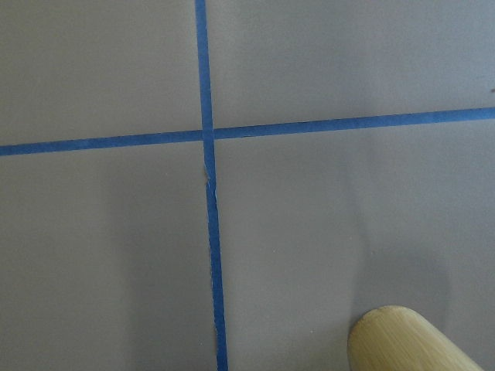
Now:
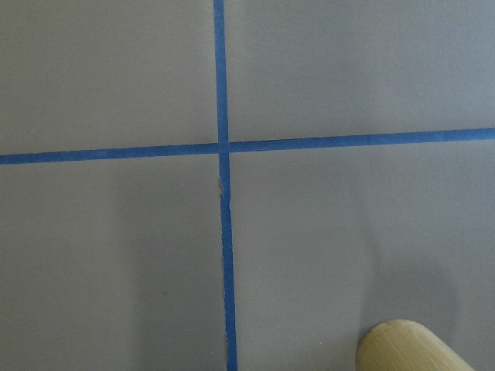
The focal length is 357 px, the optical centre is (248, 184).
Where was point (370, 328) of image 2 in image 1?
[362, 315]
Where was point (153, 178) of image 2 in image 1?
[136, 168]
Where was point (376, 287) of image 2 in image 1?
[366, 273]
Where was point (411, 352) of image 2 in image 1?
[402, 338]
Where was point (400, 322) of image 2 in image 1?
[391, 308]
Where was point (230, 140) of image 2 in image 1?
[214, 126]
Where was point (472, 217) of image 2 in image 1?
[463, 200]
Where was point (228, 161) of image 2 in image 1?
[213, 149]
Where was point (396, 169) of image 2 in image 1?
[385, 153]
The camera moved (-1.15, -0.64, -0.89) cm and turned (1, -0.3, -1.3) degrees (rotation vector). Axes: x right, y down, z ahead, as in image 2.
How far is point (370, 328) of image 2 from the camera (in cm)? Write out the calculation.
In image 1: (362, 315)
Lens distortion: small
Corrected for the turn = (362, 315) rotated by (-1, 0.3, 1.3) degrees = (362, 325)
Disparity in x = 362 - 370 = -8 px, too small to triangulate
Estimated depth: about 33.6 cm
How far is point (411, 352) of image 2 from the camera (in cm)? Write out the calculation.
In image 1: (402, 338)
Lens distortion: small
Corrected for the turn = (402, 338) rotated by (-1, 0.3, 1.3) degrees = (402, 349)
Disparity in x = 402 - 411 = -9 px, too small to triangulate
Estimated depth: about 27.3 cm
